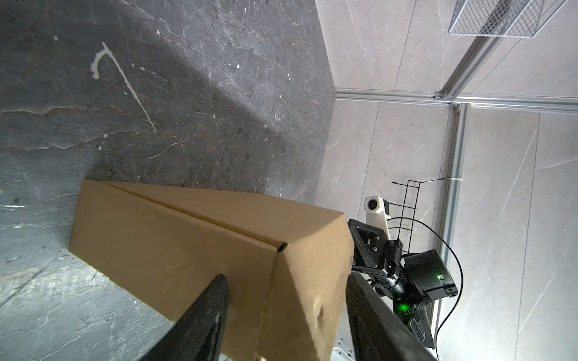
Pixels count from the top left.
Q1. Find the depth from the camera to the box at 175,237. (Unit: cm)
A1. Approximately 10.6 centimeters.

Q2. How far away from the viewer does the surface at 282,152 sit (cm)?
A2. 45.9 centimeters, roughly.

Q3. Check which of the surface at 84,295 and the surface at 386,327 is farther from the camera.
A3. The surface at 84,295 is deeper.

